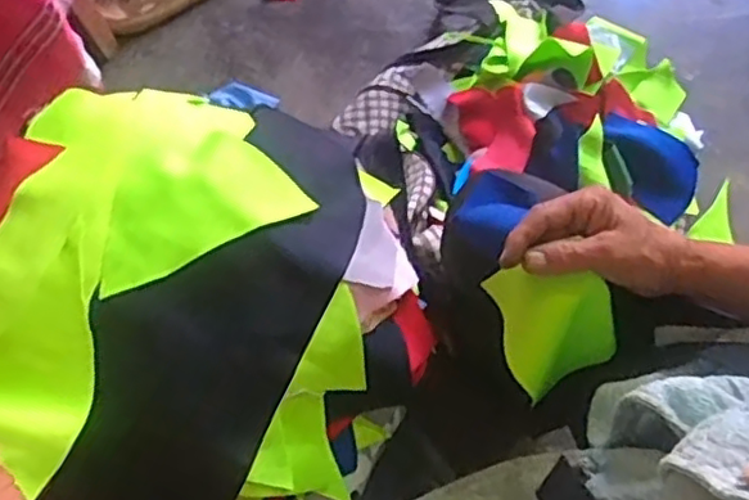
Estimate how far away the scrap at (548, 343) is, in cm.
52.2
